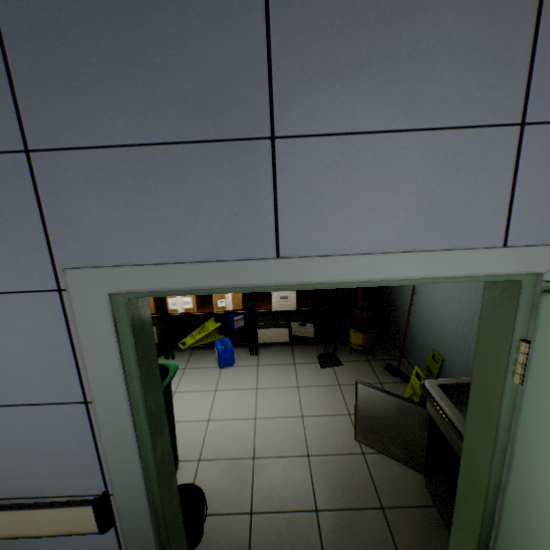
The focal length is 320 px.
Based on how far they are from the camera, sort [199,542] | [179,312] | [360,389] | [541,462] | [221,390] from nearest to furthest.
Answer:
[541,462], [199,542], [360,389], [221,390], [179,312]

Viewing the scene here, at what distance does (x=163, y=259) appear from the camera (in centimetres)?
115

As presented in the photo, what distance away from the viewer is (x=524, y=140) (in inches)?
42.0

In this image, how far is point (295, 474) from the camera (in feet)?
9.27

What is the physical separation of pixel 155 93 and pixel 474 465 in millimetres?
2075

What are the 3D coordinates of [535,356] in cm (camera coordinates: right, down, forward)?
(92, 29, 118)

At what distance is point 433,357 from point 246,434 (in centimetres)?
211

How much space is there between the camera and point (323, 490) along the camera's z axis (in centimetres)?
268

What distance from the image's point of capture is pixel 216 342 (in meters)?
4.37

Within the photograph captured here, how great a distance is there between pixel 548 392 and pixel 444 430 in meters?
1.25

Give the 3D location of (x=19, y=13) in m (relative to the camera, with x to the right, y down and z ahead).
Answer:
(-0.77, -0.78, 0.92)

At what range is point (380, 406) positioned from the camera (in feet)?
9.04

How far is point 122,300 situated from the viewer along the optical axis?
1192 millimetres

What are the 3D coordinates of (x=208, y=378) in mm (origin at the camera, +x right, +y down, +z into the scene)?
(-869, 1334, 4173)

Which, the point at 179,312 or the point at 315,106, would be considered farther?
the point at 179,312

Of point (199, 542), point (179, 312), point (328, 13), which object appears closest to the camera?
point (328, 13)

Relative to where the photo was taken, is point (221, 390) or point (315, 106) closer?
point (315, 106)

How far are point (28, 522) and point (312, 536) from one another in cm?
181

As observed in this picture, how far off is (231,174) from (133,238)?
1.36ft

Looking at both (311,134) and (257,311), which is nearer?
(311,134)

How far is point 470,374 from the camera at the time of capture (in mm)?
2909

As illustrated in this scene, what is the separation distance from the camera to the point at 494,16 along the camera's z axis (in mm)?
959

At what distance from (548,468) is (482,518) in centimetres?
55
